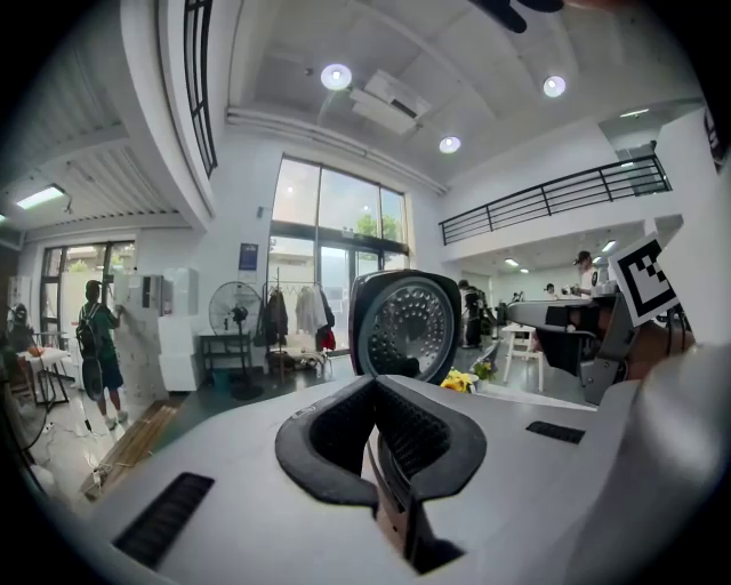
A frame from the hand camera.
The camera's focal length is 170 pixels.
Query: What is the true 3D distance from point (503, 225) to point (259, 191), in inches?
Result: My estimate is 211.5 inches.
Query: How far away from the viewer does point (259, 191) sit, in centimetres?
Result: That's 256.8 centimetres.
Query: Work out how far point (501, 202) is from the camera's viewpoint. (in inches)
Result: It's 137.9 inches away.
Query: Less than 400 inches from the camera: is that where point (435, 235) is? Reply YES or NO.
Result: YES
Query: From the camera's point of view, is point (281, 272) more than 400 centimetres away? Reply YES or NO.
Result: NO
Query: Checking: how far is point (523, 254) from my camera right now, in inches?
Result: About 147.3 inches.
